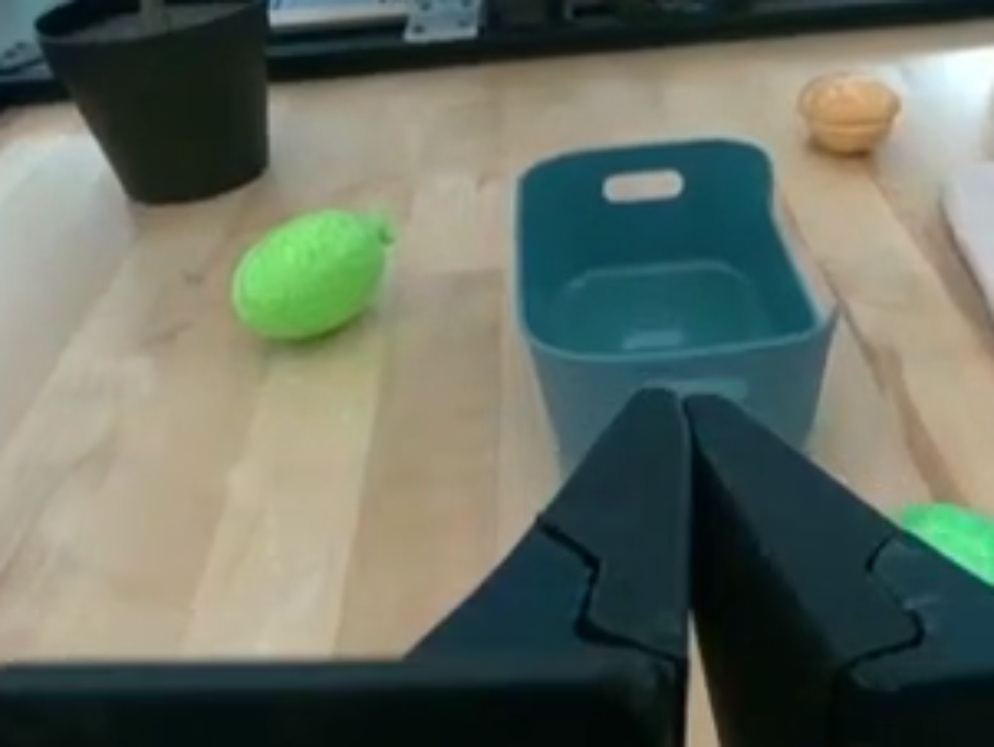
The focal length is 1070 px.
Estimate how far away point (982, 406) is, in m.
0.381
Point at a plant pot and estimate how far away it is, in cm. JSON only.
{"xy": [169, 80], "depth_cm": 53.7}
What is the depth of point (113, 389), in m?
0.435
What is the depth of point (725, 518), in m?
0.083
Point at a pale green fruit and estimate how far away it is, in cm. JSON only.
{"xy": [314, 278], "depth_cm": 43.4}
